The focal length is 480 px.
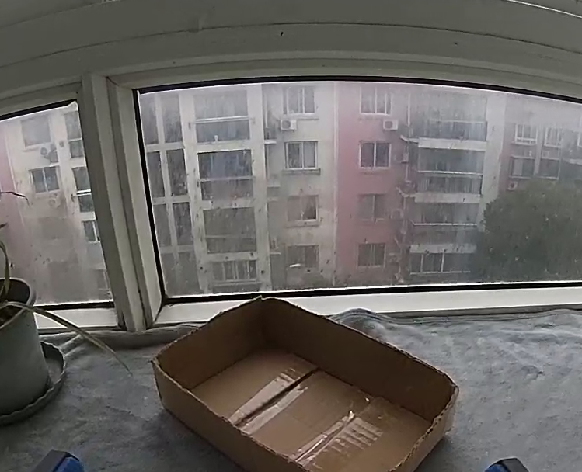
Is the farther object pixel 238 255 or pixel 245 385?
pixel 238 255

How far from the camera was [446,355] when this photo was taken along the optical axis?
53.3 cm

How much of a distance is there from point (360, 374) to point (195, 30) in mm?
389

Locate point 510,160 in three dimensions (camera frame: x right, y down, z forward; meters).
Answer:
(0.286, -0.109, 0.578)

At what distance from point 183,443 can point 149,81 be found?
0.379 m

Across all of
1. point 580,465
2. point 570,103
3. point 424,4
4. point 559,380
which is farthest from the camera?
point 570,103

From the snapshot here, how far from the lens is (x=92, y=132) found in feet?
1.577

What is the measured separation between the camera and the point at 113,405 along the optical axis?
1.521 feet

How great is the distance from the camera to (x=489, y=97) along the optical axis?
21.47 inches

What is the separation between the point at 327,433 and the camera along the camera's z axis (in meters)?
0.417

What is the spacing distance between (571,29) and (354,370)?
46.6 centimetres

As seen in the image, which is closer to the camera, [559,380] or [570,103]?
[559,380]

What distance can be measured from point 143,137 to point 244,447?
37.3cm

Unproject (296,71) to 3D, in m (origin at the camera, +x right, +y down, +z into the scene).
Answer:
(0.007, -0.182, 0.503)

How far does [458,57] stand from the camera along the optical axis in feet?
1.534

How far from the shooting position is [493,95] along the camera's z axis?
54.4cm

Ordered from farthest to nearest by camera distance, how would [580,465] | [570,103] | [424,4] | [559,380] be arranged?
[570,103] > [559,380] > [424,4] > [580,465]

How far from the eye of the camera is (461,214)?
0.605m

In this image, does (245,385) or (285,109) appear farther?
(285,109)

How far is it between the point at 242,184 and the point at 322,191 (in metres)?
0.096

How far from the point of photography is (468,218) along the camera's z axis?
23.91 inches

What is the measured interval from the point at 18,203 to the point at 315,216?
0.390 meters

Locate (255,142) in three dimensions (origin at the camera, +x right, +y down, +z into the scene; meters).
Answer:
(-0.041, -0.112, 0.560)
